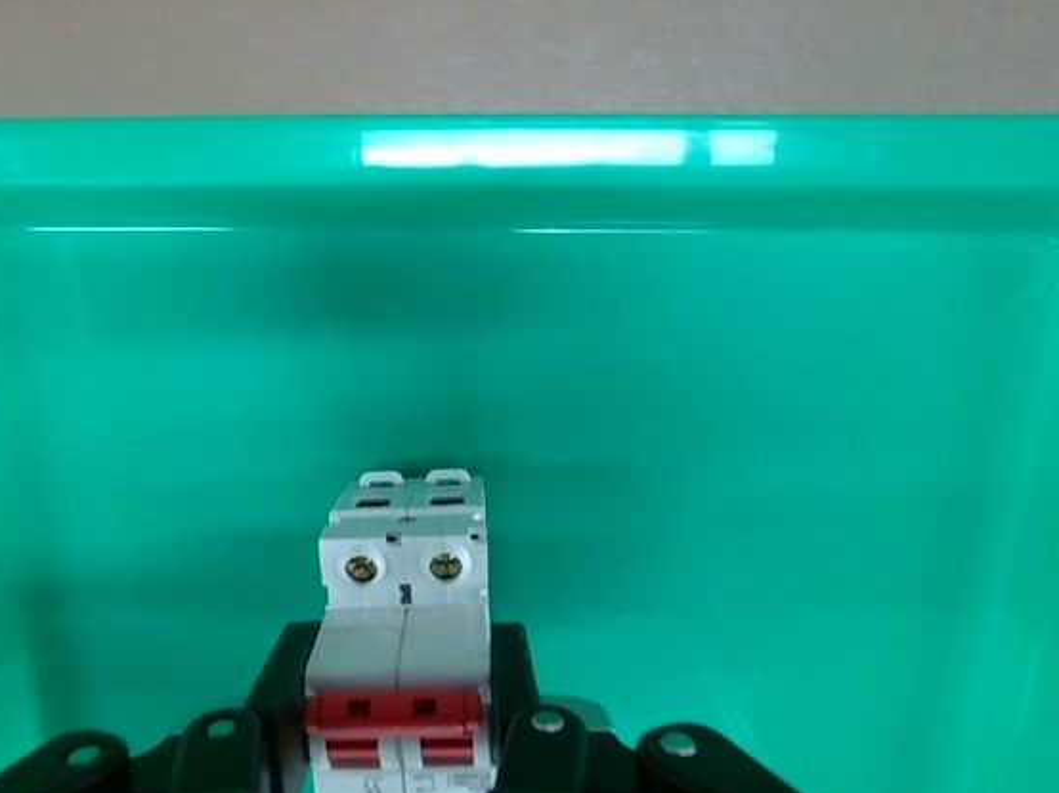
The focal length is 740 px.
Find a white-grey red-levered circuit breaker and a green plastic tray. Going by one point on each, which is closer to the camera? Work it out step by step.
White-grey red-levered circuit breaker: at (398, 667), depth ~ 13.8 cm
Green plastic tray: at (738, 360), depth ~ 19.2 cm
Depths: 13.8 < 19.2
Answer: white-grey red-levered circuit breaker
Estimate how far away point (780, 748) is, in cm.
22.1
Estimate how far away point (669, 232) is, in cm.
18.5
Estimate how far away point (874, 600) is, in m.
0.21
